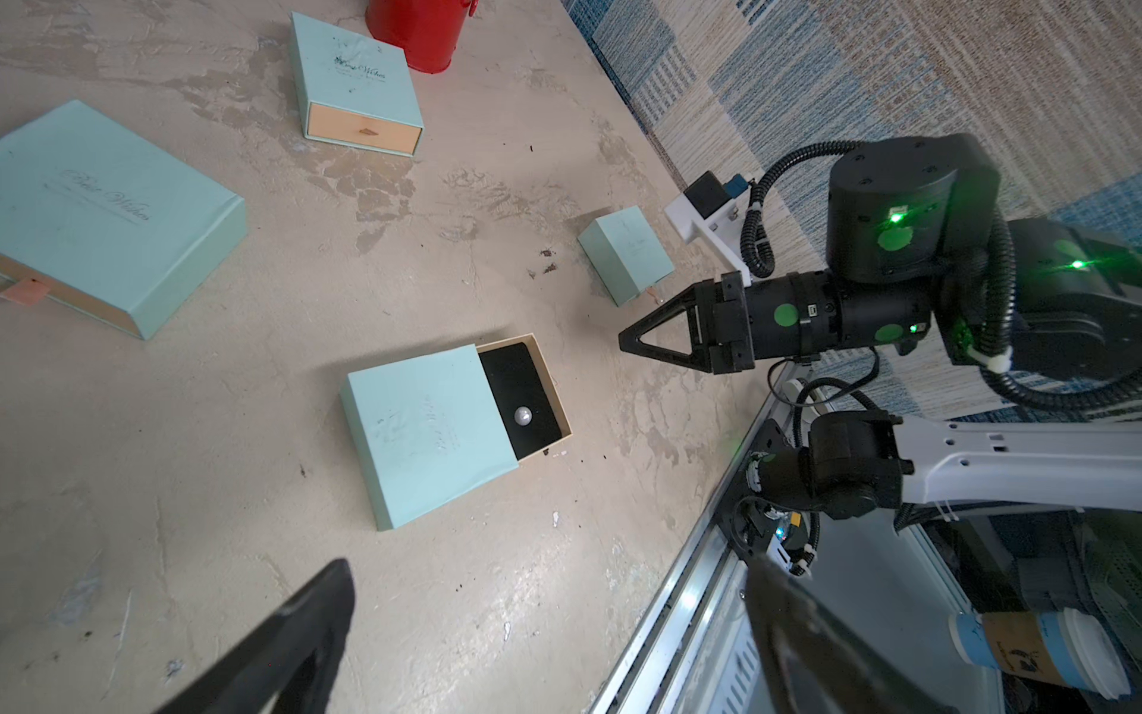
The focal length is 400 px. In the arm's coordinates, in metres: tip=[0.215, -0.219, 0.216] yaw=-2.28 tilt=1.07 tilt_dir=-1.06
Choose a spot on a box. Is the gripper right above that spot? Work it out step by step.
Box: pixel (121, 226)
Spot straight below the gripper: (379, 577)
Offset right in the picture ≈ -0.162 m
Offset up in the picture ≈ 0.146 m
Picture right, in the arm's axes = (cos(yaw), sin(yaw)) = (cos(-2.28), sin(-2.28)) = (-0.651, -0.759)
Picture up, in the arm's axes = (-sin(yaw), cos(yaw)) = (0.759, -0.651)
Move = offset right · picture right + offset up · picture up = -0.162 · (-0.651, -0.759) + 0.146 · (0.759, -0.651) = (0.216, 0.028) m
Goal = tip + move = (0.215, -0.219) + (0.216, 0.028) = (0.431, -0.191) m
Distance to move = √(0.216² + 0.028²) = 0.218 m
Lined up (within 0.02 m)? 0.218 ≥ 0.02, so no
